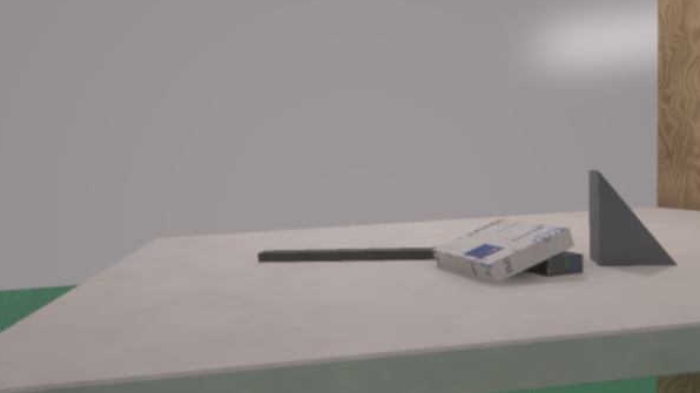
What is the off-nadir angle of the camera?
87°.

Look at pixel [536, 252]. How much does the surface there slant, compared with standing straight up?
0°.

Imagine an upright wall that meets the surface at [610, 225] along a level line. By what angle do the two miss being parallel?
0°.

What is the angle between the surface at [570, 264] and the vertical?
0°.

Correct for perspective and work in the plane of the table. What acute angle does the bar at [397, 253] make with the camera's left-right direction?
13°.

